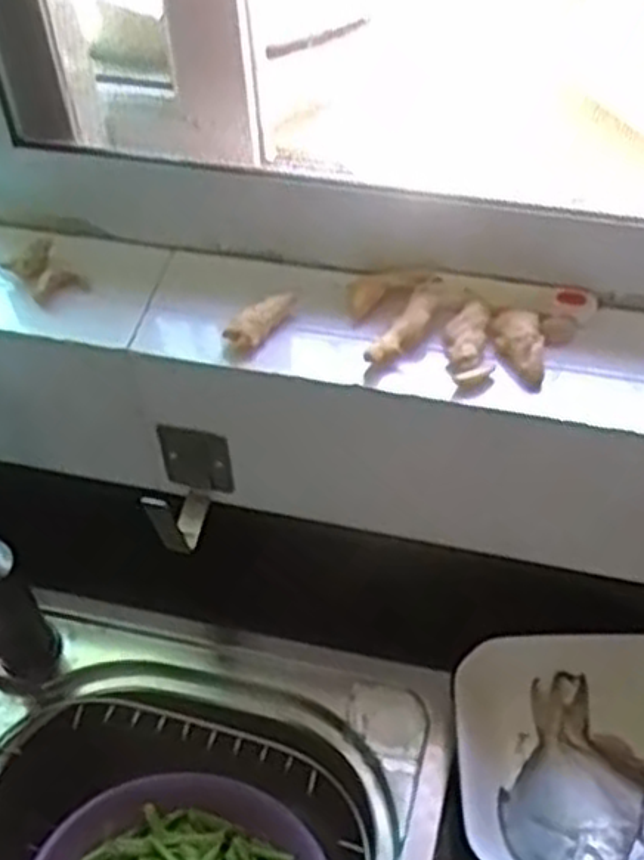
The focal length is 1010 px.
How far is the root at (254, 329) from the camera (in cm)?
64.1
